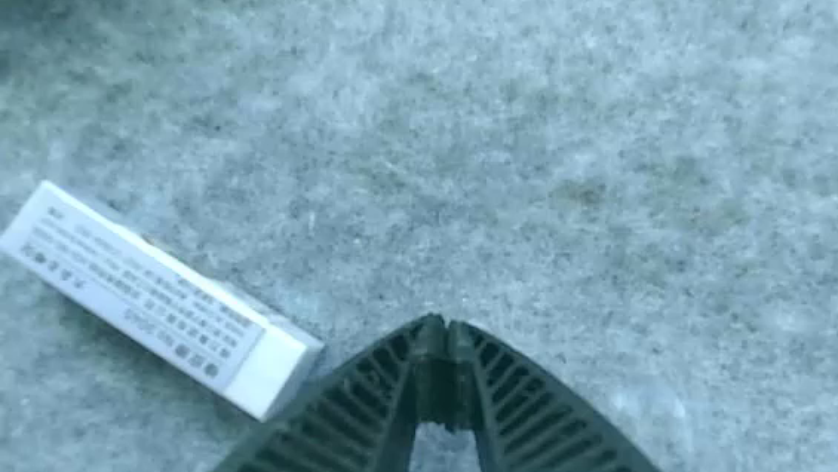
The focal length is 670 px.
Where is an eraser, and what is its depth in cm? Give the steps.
Position in the image: (160, 300)
Endpoints: (132, 339), (180, 263)
Size in the image = sqrt((180 - 132)^2 + (339 - 263)^2) = 90 px
Actual size: about 1.6 cm
Distance from the camera = focal length * actual size / size in the image = 670 * 1.6 / 90 = 11.9 cm
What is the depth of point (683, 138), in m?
0.14
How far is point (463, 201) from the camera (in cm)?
13.7
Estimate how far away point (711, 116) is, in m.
0.14
